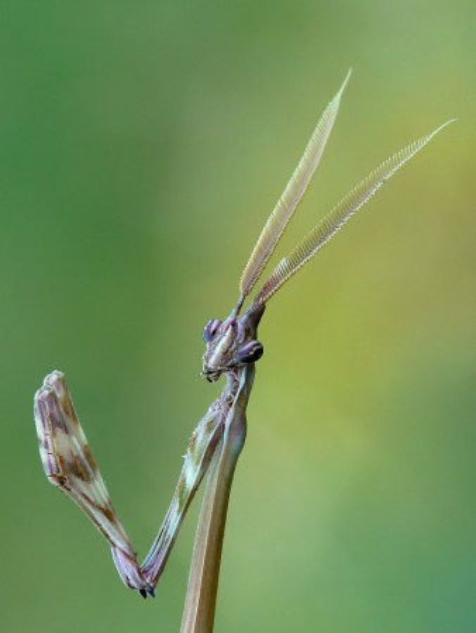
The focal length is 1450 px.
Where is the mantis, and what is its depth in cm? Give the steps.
Pixel: (220, 414)
Edges: (114, 561), (347, 76)
Span in pixels = sqrt((347 - 114)^2 + (561 - 76)^2) = 538 px
True span ≈ 3.2 cm
Distance from the camera = focal length * true span / span in pixels = 1450 * 3.2 / 538 = 8.6 cm
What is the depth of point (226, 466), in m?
0.09
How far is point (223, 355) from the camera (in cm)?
8.6
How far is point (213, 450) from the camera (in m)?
0.09
